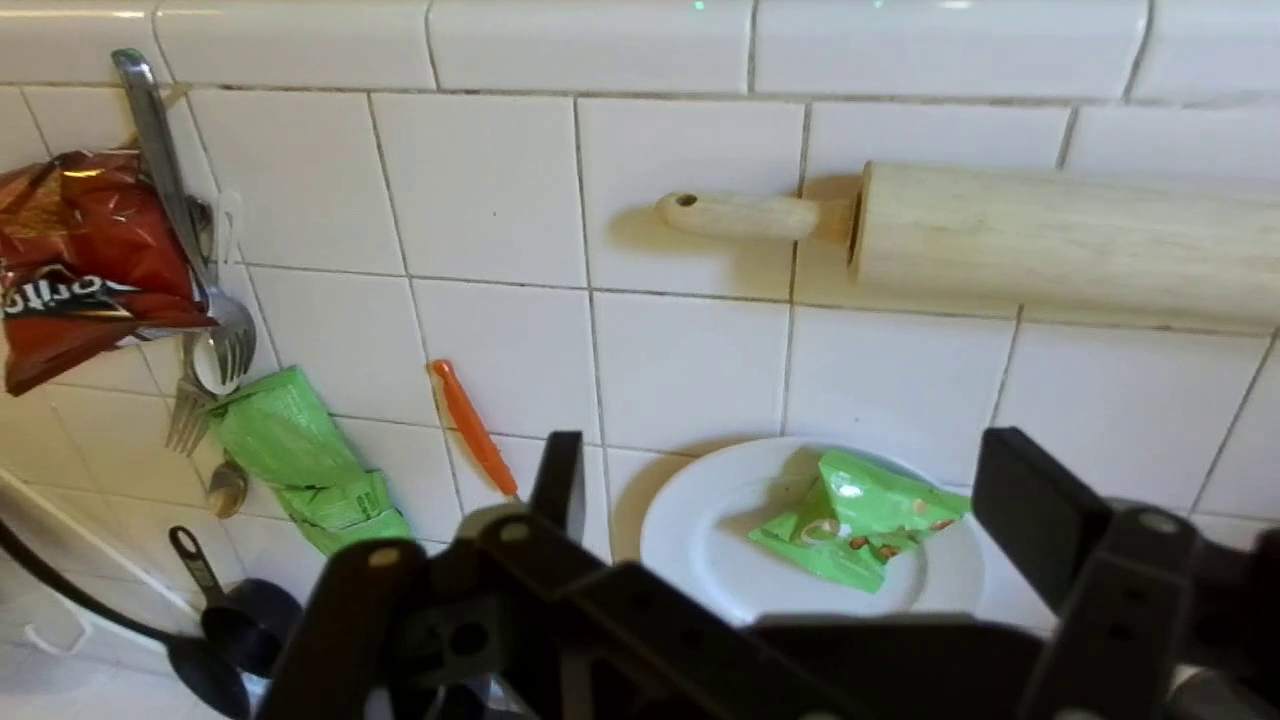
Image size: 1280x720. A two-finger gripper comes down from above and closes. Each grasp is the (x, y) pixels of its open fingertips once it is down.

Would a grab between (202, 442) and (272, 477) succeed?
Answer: No

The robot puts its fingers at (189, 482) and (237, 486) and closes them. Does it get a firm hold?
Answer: No

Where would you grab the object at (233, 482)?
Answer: [[196, 470], [263, 506]]

